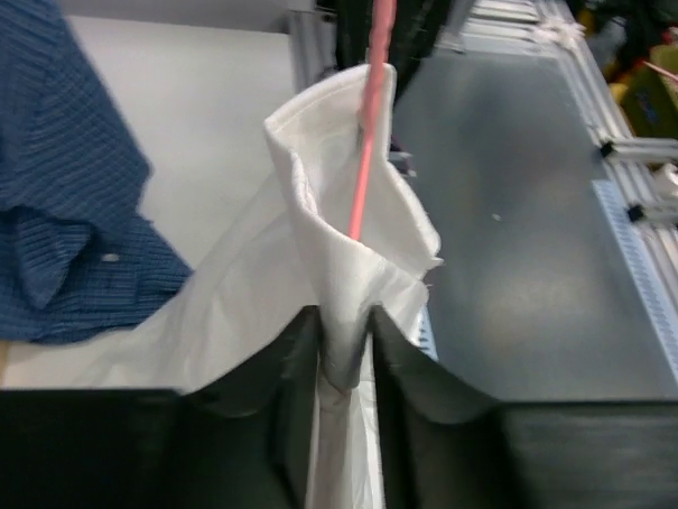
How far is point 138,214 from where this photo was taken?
1.710 ft

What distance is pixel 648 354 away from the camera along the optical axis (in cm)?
59.1

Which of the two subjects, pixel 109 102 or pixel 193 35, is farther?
pixel 193 35

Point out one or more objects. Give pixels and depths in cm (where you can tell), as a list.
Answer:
- shirt [312, 249]: 13.9 cm
- pink hanger wire [367, 126]

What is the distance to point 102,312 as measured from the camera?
18.23 inches

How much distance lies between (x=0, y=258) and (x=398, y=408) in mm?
483

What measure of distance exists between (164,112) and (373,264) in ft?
1.85

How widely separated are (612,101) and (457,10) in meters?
0.33

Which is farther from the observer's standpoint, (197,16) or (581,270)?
(197,16)

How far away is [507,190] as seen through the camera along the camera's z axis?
0.67 m

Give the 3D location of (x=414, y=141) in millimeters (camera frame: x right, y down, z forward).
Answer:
(114, -171, 669)

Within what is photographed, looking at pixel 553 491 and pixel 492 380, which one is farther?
pixel 492 380

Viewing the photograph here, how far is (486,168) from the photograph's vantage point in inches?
26.67

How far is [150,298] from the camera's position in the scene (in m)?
0.48

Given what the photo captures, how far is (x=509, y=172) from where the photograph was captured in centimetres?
68.4

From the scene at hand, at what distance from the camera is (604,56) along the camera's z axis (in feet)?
5.65

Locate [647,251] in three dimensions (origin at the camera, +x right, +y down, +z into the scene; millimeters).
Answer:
(472, -4, 664)

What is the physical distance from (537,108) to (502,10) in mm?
254
